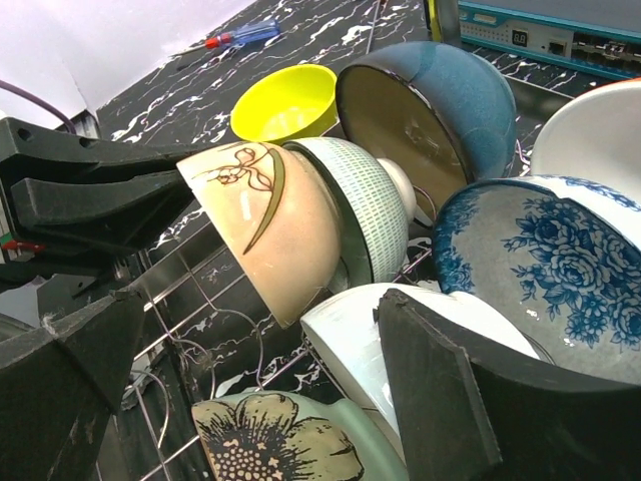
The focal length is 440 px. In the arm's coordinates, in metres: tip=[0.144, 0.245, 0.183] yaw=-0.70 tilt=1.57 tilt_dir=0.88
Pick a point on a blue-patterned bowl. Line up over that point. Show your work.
Blue-patterned bowl: pixel (549, 245)
Spot straight below the gripper: (372, 433)
Error right in the picture ≈ 0.118 m
Error up in the picture ≈ 0.057 m
Picture right, in the arm's axes = (cos(yaw), sin(yaw)) = (cos(-0.70), sin(-0.70)) = (0.765, -0.644)
Picture up, in the arm's axes = (-sin(yaw), cos(yaw)) = (0.644, 0.765)
Move = error right * picture right + error up * picture up = 0.118 * (0.765, -0.644) + 0.057 * (0.644, 0.765) = (0.127, -0.032) m
Target = tip + move = (0.144, 0.245) + (0.127, -0.032) = (0.271, 0.213) m
Distance to move = sqrt(0.127^2 + (-0.032)^2) = 0.131 m
Lined up before moving (within 0.02 m)? 0.131 >= 0.02, so no
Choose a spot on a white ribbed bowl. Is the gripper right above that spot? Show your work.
White ribbed bowl: pixel (375, 229)
Spot straight below the gripper: (372, 433)
Error right in the picture ≈ 0.038 m
Error up in the picture ≈ 0.068 m
Picture right, in the arm's axes = (cos(yaw), sin(yaw)) = (cos(-0.70), sin(-0.70)) = (0.765, -0.644)
Picture up, in the arm's axes = (-sin(yaw), cos(yaw)) = (0.644, 0.765)
Move = error right * picture right + error up * picture up = 0.038 * (0.765, -0.644) + 0.068 * (0.644, 0.765) = (0.073, 0.028) m
Target = tip + move = (0.144, 0.245) + (0.073, 0.028) = (0.217, 0.273) m
Distance to move = sqrt(0.073^2 + 0.028^2) = 0.078 m
Lined up (within 0.02 m)? 0.078 >= 0.02, so no
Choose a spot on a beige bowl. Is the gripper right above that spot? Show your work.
Beige bowl: pixel (256, 184)
Spot straight below the gripper: (372, 433)
Error right in the picture ≈ -0.011 m
Error up in the picture ≈ 0.081 m
Picture right, in the arm's axes = (cos(yaw), sin(yaw)) = (cos(-0.70), sin(-0.70)) = (0.765, -0.644)
Picture up, in the arm's axes = (-sin(yaw), cos(yaw)) = (0.644, 0.765)
Move = error right * picture right + error up * picture up = -0.011 * (0.765, -0.644) + 0.081 * (0.644, 0.765) = (0.044, 0.069) m
Target = tip + move = (0.144, 0.245) + (0.044, 0.069) = (0.188, 0.314) m
Distance to move = sqrt(0.044^2 + 0.069^2) = 0.082 m
Lined up (within 0.02 m)? 0.082 >= 0.02, so no
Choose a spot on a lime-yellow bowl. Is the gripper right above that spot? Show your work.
Lime-yellow bowl: pixel (283, 110)
Spot straight below the gripper: (372, 433)
Error right in the picture ≈ -0.043 m
Error up in the picture ≈ 0.339 m
Picture right, in the arm's axes = (cos(yaw), sin(yaw)) = (cos(-0.70), sin(-0.70)) = (0.765, -0.644)
Picture up, in the arm's axes = (-sin(yaw), cos(yaw)) = (0.644, 0.765)
Move = error right * picture right + error up * picture up = -0.043 * (0.765, -0.644) + 0.339 * (0.644, 0.765) = (0.185, 0.287) m
Target = tip + move = (0.144, 0.245) + (0.185, 0.287) = (0.329, 0.532) m
Distance to move = sqrt(0.185^2 + 0.287^2) = 0.341 m
Lined up (within 0.02 m)? 0.341 >= 0.02, so no
